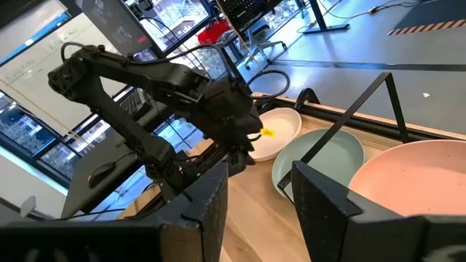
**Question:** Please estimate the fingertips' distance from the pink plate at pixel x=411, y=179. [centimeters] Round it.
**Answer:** 32

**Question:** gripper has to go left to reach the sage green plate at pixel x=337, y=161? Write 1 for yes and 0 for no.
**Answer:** 0

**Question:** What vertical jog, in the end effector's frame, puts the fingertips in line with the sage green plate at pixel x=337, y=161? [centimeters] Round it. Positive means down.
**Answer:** 16

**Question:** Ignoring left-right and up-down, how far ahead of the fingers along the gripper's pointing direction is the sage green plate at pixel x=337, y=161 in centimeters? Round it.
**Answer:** 32

